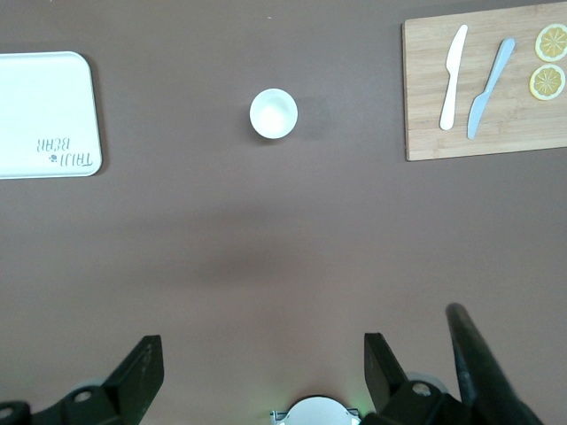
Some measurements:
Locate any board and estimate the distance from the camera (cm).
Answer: (x=425, y=124), 61 cm
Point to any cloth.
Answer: not found
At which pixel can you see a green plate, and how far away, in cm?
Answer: can't see any green plate
